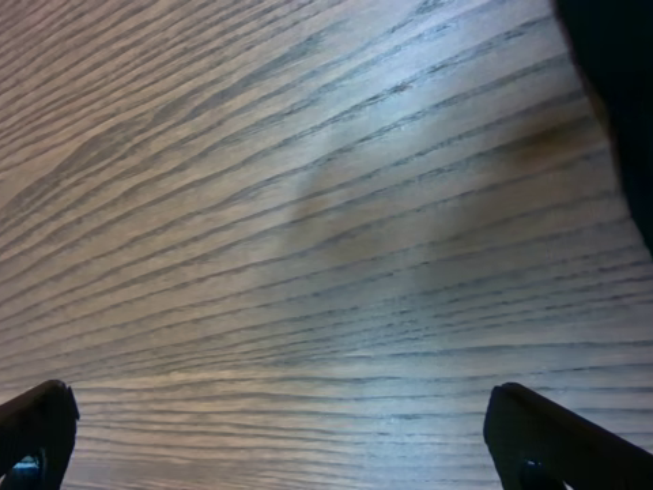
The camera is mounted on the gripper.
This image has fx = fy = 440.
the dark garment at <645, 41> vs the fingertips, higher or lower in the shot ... higher
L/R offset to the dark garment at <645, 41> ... 3.6 inches right
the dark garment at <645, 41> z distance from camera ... 4.3 inches
